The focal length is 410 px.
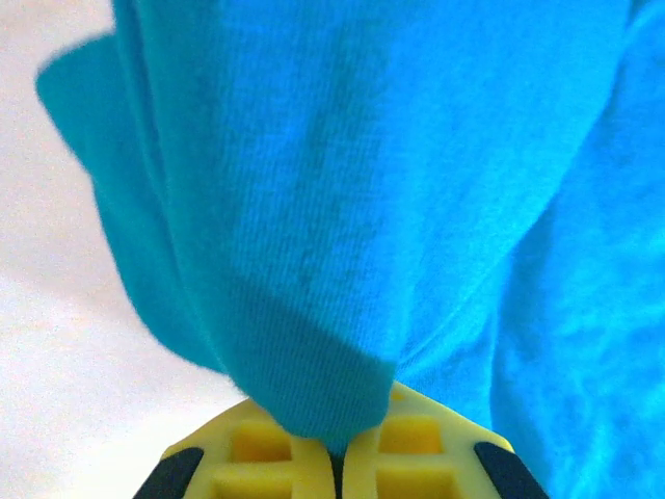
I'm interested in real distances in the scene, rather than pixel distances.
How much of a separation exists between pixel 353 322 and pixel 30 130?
171 millimetres

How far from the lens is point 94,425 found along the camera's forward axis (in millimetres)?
184

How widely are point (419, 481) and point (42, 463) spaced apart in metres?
0.21

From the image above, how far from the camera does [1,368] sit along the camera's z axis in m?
0.18

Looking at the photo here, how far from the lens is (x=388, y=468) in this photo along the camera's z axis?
0.06 meters

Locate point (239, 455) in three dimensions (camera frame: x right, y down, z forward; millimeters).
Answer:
(-15, 33, 65)

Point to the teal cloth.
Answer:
(364, 187)

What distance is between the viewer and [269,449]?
0.07 metres

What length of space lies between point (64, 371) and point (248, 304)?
16.5 cm

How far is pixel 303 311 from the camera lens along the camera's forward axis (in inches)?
2.43

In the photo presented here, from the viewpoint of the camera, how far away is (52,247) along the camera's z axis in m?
0.17

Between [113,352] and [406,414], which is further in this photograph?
[113,352]

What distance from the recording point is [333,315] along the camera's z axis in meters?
0.06

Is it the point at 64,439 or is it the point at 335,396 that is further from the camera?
the point at 64,439

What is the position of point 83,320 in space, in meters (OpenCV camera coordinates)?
(-0.108, 0.031, 0.175)

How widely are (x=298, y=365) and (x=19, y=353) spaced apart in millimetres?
179

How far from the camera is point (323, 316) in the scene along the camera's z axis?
0.06 metres
